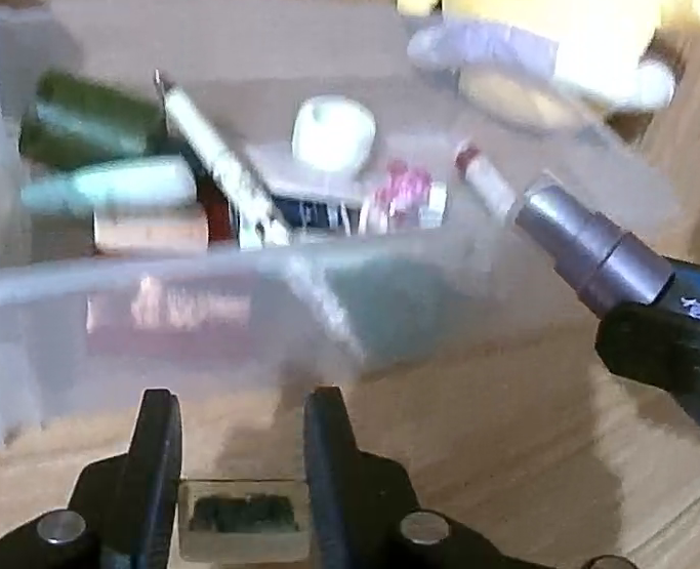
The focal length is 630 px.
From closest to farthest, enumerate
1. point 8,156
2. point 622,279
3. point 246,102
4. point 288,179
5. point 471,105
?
point 622,279 → point 8,156 → point 288,179 → point 246,102 → point 471,105

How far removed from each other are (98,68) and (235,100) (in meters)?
0.071

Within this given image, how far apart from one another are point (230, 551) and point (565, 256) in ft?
0.350

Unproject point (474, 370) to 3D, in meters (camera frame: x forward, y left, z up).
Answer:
(0.248, -0.050, -0.034)

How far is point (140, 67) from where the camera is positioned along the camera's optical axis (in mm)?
263

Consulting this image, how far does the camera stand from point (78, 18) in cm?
23.3

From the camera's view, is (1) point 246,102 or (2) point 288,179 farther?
(1) point 246,102

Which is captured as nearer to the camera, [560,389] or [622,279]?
[622,279]

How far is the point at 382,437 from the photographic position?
217 mm

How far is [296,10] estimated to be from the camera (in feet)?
0.898

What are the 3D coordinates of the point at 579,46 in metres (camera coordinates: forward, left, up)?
(0.308, -0.128, 0.125)

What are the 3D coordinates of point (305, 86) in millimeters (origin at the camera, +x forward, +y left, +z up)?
(309, 21, 101)

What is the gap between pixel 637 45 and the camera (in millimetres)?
325

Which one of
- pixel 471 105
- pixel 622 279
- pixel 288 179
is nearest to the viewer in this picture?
pixel 622 279

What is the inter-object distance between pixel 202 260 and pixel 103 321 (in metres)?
0.032

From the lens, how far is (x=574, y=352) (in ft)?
0.879

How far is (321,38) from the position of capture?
0.954 feet

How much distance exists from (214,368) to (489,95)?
22.0 cm

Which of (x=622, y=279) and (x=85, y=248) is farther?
(x=85, y=248)

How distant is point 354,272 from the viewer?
17.9 cm

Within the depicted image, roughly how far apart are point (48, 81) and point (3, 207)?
55 mm

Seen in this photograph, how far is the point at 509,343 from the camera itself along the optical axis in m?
0.262

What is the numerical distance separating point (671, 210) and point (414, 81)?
0.165 meters
